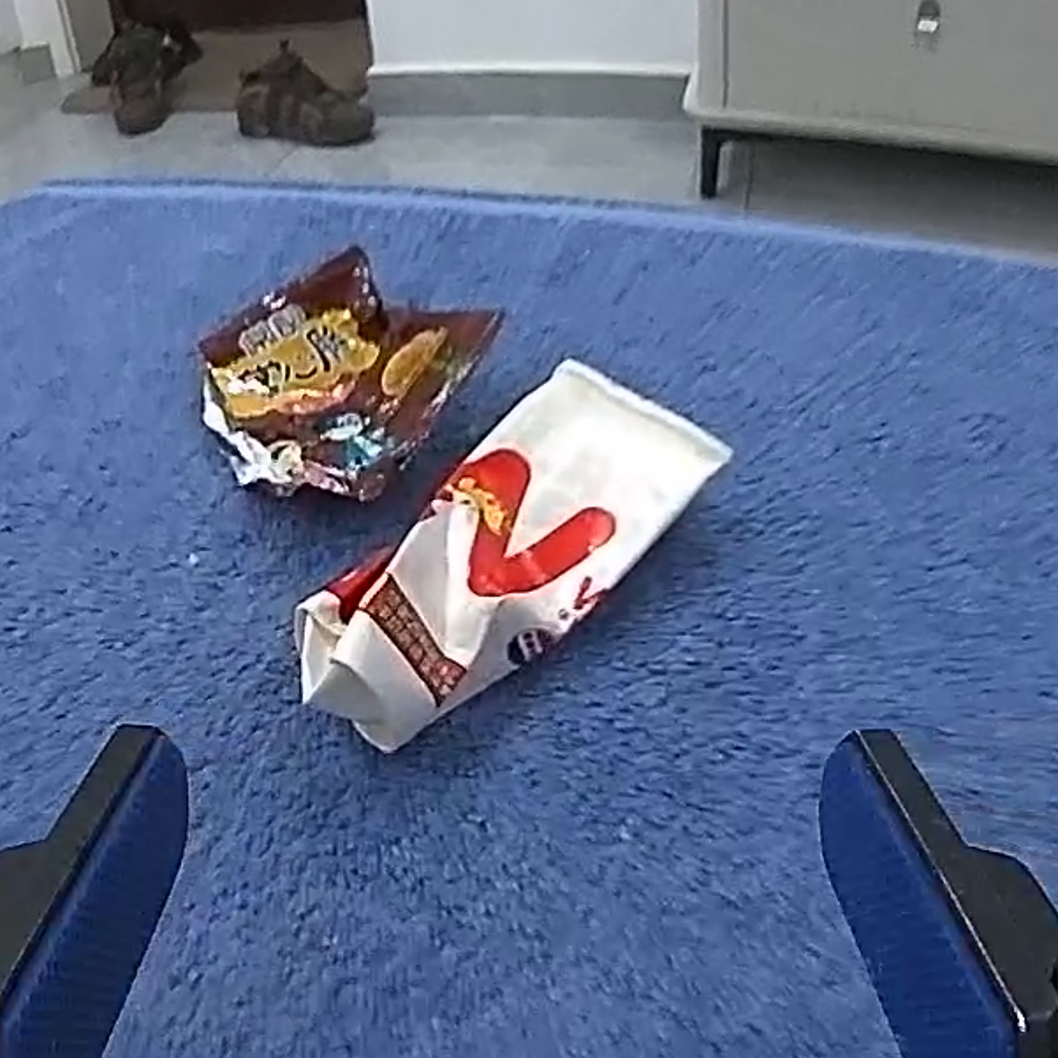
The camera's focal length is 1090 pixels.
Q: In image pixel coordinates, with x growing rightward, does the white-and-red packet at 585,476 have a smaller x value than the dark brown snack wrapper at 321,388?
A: No.
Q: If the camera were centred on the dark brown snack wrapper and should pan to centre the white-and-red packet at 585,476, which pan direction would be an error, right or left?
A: Left.
